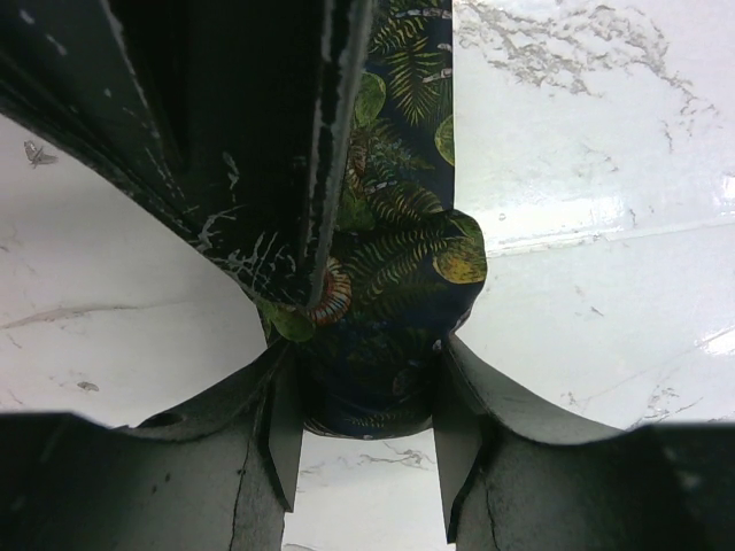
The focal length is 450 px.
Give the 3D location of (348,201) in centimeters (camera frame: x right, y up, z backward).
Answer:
(-0.7, 2.0, -12.1)

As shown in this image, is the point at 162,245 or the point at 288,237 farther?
the point at 162,245

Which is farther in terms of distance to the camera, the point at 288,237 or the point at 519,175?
the point at 519,175

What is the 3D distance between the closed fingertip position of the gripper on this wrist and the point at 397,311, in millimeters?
45

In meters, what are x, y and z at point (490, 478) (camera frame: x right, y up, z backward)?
(0.020, -0.035, -0.077)

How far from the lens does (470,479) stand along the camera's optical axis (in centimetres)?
9.2

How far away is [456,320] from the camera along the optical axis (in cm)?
11.2

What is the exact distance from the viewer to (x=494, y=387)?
9.2cm

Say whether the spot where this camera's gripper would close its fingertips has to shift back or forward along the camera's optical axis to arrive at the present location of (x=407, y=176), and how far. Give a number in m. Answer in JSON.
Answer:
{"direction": "back", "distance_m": 0.023}

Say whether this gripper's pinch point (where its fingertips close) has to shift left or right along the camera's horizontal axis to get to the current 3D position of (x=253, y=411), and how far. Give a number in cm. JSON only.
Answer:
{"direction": "left", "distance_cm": 2.0}

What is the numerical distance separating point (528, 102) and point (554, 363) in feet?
0.31

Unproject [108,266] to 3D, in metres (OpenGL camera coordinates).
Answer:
(-0.090, 0.004, -0.152)

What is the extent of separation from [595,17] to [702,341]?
0.12 m

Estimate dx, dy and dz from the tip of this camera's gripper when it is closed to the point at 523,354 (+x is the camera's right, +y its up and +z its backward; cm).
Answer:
(5.7, -1.0, -1.9)

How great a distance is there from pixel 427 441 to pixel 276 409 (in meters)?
0.10

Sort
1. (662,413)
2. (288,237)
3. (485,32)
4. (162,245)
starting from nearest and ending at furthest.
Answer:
(288,237)
(485,32)
(162,245)
(662,413)

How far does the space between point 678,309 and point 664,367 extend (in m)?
0.03

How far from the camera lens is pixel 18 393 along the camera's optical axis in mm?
170

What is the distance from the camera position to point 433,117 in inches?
4.94

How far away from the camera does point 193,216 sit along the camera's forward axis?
0.231 ft

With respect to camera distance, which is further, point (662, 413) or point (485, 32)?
point (662, 413)

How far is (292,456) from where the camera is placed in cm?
11.9

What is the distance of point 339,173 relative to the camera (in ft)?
0.20

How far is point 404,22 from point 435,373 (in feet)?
0.31

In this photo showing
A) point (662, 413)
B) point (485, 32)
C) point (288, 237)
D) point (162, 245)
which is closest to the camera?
point (288, 237)

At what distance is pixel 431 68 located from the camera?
0.402ft

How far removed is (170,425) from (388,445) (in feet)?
0.41
